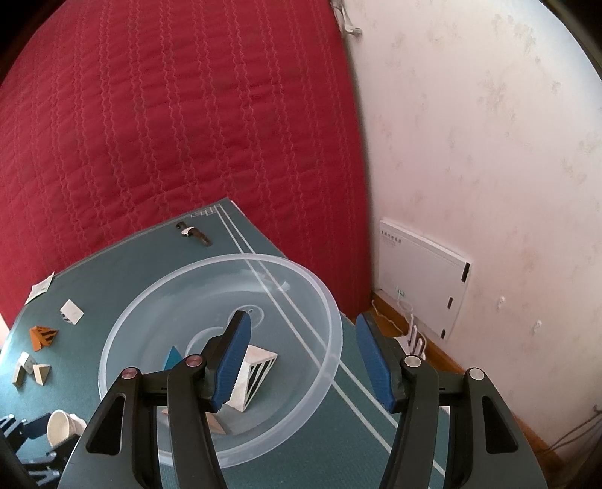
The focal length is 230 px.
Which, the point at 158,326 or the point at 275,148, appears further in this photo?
the point at 275,148

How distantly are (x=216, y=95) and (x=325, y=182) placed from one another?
0.438m

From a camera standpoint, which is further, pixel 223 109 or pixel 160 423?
pixel 223 109

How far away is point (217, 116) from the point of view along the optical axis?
0.513 meters

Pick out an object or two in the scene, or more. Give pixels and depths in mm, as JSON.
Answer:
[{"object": "zebra-striped block", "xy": [254, 372], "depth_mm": 141}]

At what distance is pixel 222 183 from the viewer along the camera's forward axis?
59.6cm

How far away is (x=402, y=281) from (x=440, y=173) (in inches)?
17.17

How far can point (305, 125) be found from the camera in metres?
0.625

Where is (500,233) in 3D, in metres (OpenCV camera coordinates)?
(0.483, -0.054, 0.411)

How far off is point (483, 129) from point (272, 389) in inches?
24.42

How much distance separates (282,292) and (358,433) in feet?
0.515

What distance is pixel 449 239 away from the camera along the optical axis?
22.73 inches

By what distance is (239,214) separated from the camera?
0.476 m

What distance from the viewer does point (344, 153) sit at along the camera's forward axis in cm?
72.1

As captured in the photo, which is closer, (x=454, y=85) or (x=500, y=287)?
(x=454, y=85)

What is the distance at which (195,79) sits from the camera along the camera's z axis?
0.439m

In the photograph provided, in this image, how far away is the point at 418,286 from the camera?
74.3 centimetres

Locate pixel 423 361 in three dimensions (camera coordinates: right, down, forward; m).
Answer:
(0.045, 0.040, 0.072)
